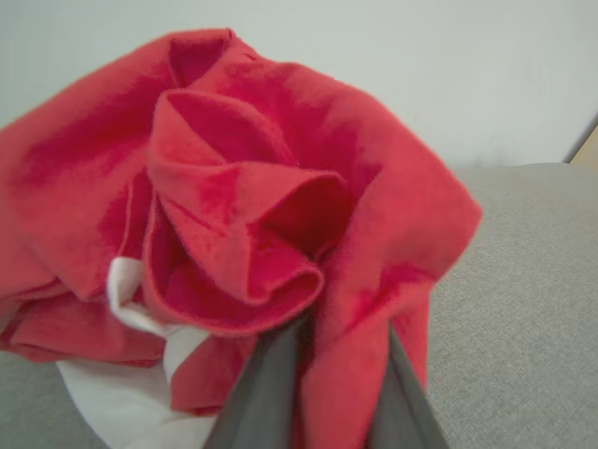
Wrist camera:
pixel x=572, y=423-pixel x=515, y=297 closer to camera - pixel x=572, y=423
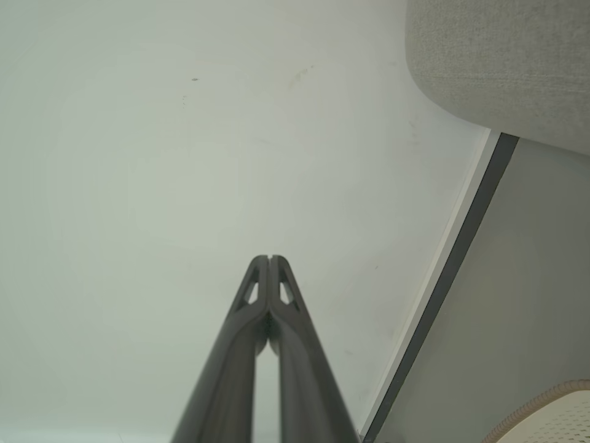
pixel x=292, y=155-pixel x=58, y=394 closer to camera - pixel x=292, y=155
